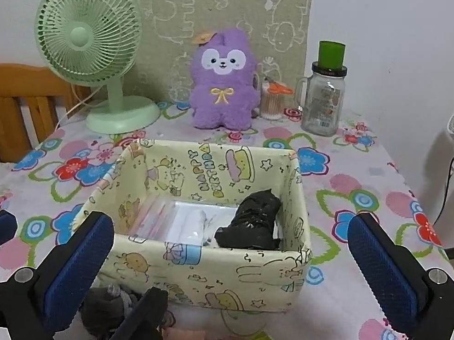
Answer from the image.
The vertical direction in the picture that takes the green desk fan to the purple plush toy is down.
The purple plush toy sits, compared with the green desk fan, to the right in the photo.
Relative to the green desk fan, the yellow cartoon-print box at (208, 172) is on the right in the image.
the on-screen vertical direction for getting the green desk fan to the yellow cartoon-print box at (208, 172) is down
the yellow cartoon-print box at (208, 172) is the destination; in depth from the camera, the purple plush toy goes closer
